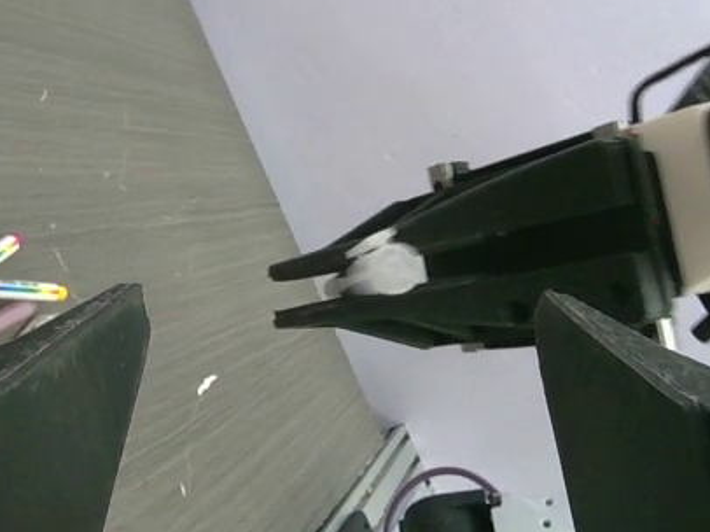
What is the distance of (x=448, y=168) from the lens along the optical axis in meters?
0.29

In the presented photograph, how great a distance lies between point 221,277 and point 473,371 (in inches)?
13.92

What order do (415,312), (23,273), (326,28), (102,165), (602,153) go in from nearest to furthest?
(602,153) → (415,312) → (23,273) → (102,165) → (326,28)

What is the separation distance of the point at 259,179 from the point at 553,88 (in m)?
0.34

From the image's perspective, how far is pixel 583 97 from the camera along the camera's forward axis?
2.429 feet

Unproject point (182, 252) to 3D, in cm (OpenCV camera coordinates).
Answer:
(-14.5, -1.1, 57.5)

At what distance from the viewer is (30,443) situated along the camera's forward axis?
0.10 m

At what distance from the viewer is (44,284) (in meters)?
0.40

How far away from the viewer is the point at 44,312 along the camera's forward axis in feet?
1.35

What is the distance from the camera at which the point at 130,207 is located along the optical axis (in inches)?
21.02

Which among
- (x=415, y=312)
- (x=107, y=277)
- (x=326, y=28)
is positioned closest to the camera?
(x=415, y=312)

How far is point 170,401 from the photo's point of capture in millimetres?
485

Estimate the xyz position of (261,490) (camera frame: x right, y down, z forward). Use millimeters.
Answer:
(-72, 173, 539)

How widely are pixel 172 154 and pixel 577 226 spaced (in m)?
0.48

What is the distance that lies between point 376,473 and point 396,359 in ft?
0.52

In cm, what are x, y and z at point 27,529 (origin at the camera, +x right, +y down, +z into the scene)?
(-4.5, 3.6, 9.6)

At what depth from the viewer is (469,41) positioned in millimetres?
767

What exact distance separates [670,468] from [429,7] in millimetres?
759

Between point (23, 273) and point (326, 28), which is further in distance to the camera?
point (326, 28)

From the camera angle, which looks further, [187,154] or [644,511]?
[187,154]

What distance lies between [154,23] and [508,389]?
0.57 metres

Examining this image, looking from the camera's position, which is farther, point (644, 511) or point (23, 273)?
point (23, 273)

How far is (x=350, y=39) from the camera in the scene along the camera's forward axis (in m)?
0.81
